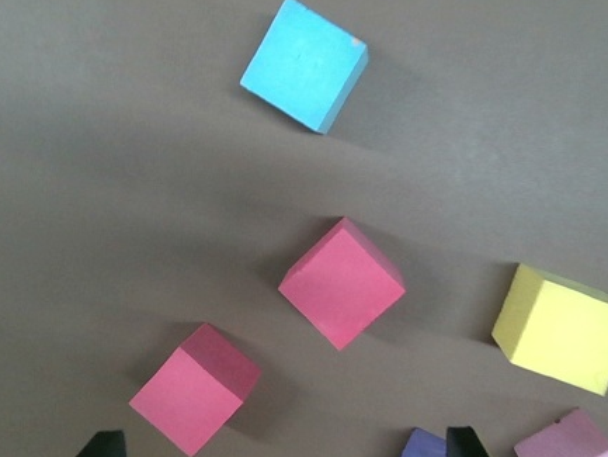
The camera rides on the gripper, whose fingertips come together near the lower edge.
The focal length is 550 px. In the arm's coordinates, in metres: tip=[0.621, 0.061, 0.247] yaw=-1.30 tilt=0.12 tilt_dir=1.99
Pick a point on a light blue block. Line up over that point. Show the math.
Light blue block: pixel (306, 66)
Where the gripper would land: (337, 289)
Gap right in the picture: about -0.018 m
Gap up in the picture: about 0.140 m
Picture right, in the arm's axes = (cos(yaw), sin(yaw)) = (cos(-1.30), sin(-1.30)) = (0.267, -0.964)
Picture up, in the arm's axes = (-sin(yaw), cos(yaw)) = (0.964, 0.267)
Move = gap right * picture right + gap up * picture up = -0.018 * (0.267, -0.964) + 0.140 * (0.964, 0.267) = (0.130, 0.055) m
Target = tip + move = (0.621, 0.061) + (0.130, 0.055) = (0.751, 0.116) m
Length of the move = sqrt(0.130^2 + 0.055^2) = 0.141 m
Already lined up (within 0.02 m)? 0.141 >= 0.02, so no
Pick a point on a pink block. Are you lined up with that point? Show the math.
Pink block: pixel (205, 378)
Where the gripper would land: (337, 289)
Gap right in the picture: about -0.091 m
Gap up in the picture: about -0.064 m
Picture right, in the arm's axes = (cos(yaw), sin(yaw)) = (cos(-1.30), sin(-1.30)) = (0.267, -0.964)
Picture up, in the arm's axes = (-sin(yaw), cos(yaw)) = (0.964, 0.267)
Move = gap right * picture right + gap up * picture up = -0.091 * (0.267, -0.964) + (-0.064) * (0.964, 0.267) = (-0.086, 0.071) m
Target = tip + move = (0.621, 0.061) + (-0.086, 0.071) = (0.535, 0.132) m
Length of the move = sqrt((-0.086)^2 + 0.071^2) = 0.112 m
Lined up (within 0.02 m)? 0.112 >= 0.02, so no
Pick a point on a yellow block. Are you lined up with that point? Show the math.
Yellow block: pixel (562, 329)
Where the gripper would land: (337, 289)
Gap right in the picture: about 0.142 m
Gap up in the picture: about -0.025 m
Picture right, in the arm's axes = (cos(yaw), sin(yaw)) = (cos(-1.30), sin(-1.30)) = (0.267, -0.964)
Picture up, in the arm's axes = (-sin(yaw), cos(yaw)) = (0.964, 0.267)
Move = gap right * picture right + gap up * picture up = 0.142 * (0.267, -0.964) + (-0.025) * (0.964, 0.267) = (0.014, -0.144) m
Target = tip + move = (0.621, 0.061) + (0.014, -0.144) = (0.635, -0.083) m
Length of the move = sqrt(0.014^2 + (-0.144)^2) = 0.145 m
Lined up (within 0.02 m)? 0.145 >= 0.02, so no
